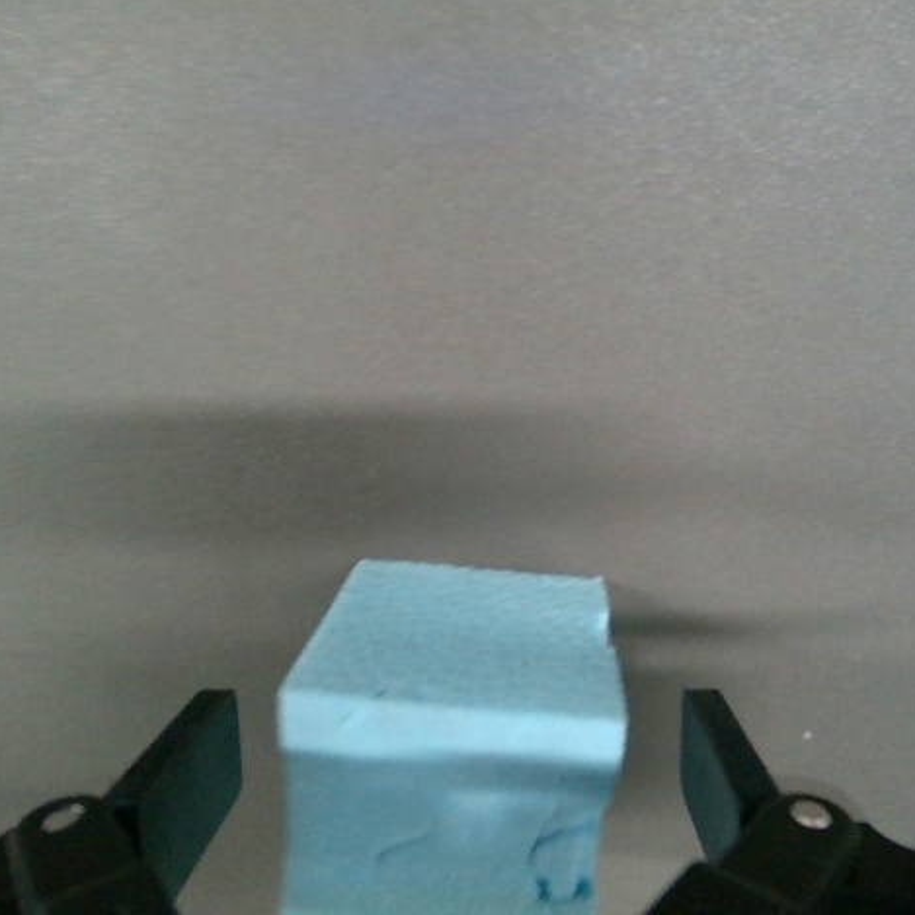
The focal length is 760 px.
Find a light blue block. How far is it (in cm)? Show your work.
Location: (453, 724)
Opposite edges: (279, 737), (625, 737)
Apparent size = 625 - 279 = 346 px
Real size ≈ 5.7 cm
Depth = focal length * real size / apparent size = 760 * 5.7 / 346 = 12.5 cm
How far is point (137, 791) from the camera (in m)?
0.115
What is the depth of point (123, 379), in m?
0.173
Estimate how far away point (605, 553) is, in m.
0.178
